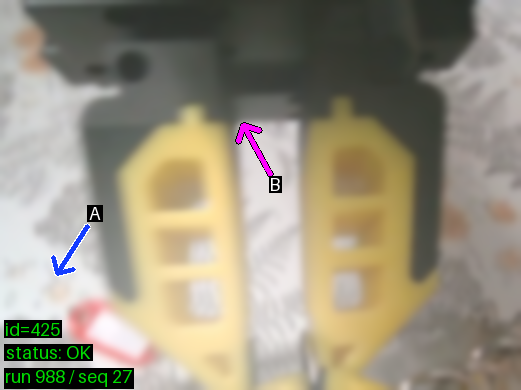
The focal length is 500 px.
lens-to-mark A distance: 26.7 centimeters.
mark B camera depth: 35.4 centimeters.
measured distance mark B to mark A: 15.5 centimeters.
